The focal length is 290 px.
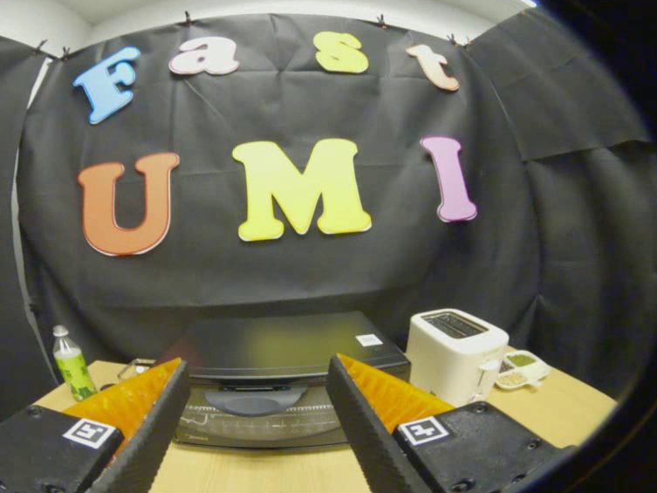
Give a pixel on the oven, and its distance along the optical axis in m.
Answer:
(270, 369), 0.295 m

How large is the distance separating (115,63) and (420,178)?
1159 millimetres

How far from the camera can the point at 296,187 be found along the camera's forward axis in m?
0.73

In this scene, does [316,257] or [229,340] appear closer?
[229,340]

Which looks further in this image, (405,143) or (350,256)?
(405,143)

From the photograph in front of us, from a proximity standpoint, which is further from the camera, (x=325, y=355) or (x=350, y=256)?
(x=350, y=256)

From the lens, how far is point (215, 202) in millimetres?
672

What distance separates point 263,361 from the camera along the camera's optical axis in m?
0.31

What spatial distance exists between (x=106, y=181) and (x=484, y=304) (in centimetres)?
124.3

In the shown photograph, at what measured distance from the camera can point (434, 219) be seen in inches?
30.93

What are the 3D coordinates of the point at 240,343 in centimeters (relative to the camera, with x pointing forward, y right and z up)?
(36.7, -11.9, -15.8)

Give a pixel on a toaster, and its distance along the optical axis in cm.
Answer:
[455, 352], 38.0 cm

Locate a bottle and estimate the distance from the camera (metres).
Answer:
(71, 361), 0.308 metres

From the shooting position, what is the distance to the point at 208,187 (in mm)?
673

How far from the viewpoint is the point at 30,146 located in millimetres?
469

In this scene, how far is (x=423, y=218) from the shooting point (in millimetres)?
780

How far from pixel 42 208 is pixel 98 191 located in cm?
20.2

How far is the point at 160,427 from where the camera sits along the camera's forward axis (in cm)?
7.3

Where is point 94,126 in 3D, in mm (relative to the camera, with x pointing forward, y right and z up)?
(600, -701, 464)

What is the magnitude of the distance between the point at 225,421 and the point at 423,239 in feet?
2.24
